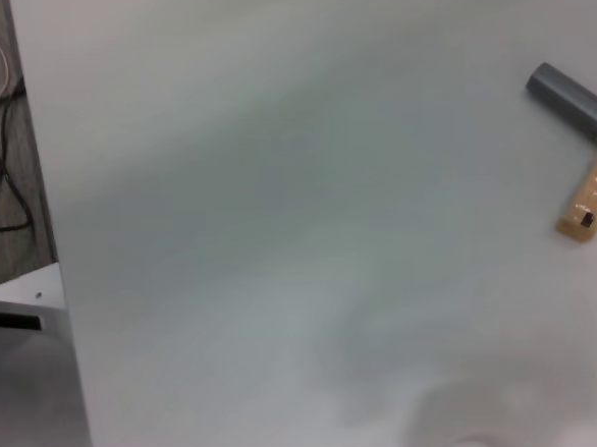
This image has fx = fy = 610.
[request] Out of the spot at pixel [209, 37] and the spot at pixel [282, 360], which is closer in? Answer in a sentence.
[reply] Comparing the spot at pixel [209, 37] with the spot at pixel [282, 360], the nearer to the camera is the spot at pixel [282, 360].
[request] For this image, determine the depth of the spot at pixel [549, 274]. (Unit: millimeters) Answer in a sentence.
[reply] The spot at pixel [549, 274] appears at a camera distance of 226 millimeters.
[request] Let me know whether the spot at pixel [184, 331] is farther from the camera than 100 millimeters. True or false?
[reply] true
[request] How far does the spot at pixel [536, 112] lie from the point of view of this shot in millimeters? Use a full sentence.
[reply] The distance from the camera to the spot at pixel [536, 112] comes out to 240 millimeters.
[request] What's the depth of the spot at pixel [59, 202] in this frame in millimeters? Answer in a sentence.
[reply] The spot at pixel [59, 202] lies at roughly 289 millimeters from the camera.
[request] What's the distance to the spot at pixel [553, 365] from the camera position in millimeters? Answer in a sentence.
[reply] Along the camera's viewing axis, the spot at pixel [553, 365] is 219 millimeters out.
